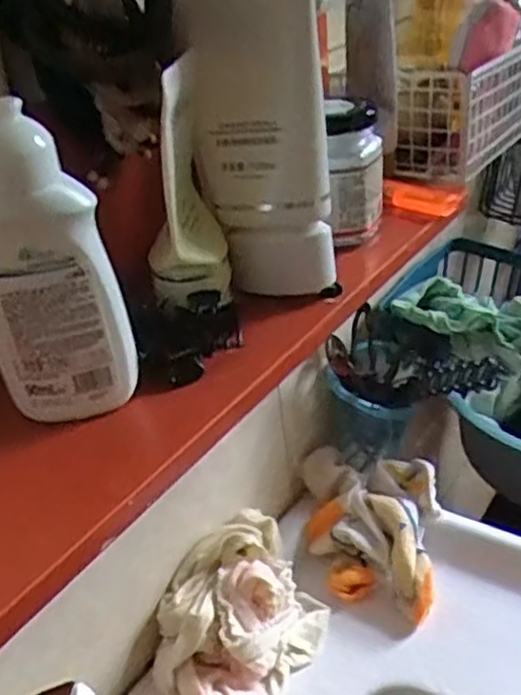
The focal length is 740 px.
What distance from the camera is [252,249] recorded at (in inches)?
13.97

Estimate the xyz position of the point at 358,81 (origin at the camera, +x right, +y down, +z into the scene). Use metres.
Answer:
(0.063, -0.171, 0.485)

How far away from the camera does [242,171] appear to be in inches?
13.35

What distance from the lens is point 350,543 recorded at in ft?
1.84

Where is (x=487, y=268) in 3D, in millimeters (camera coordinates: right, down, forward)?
(233, -80, 759)

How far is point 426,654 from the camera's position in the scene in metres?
0.50

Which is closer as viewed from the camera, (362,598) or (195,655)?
(195,655)

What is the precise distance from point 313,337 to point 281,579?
22.6 centimetres

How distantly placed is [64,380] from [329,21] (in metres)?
0.31

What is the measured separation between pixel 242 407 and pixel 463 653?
30.8 centimetres

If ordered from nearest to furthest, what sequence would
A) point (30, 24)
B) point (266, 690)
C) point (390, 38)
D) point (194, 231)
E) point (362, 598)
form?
point (30, 24) < point (194, 231) < point (390, 38) < point (266, 690) < point (362, 598)

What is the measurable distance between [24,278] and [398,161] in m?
0.33

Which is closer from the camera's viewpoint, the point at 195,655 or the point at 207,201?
the point at 207,201

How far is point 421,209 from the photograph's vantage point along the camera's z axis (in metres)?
0.44

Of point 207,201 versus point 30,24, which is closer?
point 30,24

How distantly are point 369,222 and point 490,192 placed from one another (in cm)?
55.0

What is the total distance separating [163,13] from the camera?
1.006ft

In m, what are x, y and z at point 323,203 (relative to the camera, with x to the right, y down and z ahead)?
(0.029, -0.065, 0.340)

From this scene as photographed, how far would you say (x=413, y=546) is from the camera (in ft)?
1.78

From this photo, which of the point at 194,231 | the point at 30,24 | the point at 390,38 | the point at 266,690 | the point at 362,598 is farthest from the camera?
the point at 362,598

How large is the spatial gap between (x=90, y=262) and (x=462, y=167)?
312mm

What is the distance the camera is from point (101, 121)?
0.32 m

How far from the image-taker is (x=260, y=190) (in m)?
0.34
